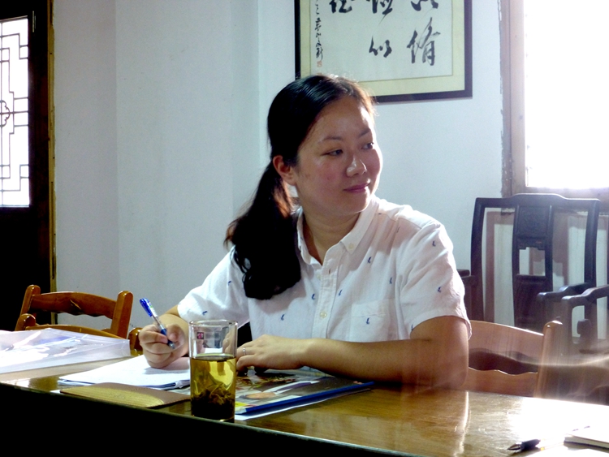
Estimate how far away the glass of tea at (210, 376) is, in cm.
158.0
